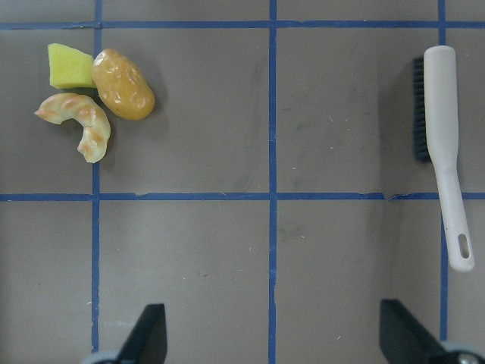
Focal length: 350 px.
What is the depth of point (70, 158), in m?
0.48
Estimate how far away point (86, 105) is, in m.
0.46
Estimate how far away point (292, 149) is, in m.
0.48
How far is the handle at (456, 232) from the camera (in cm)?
40.7
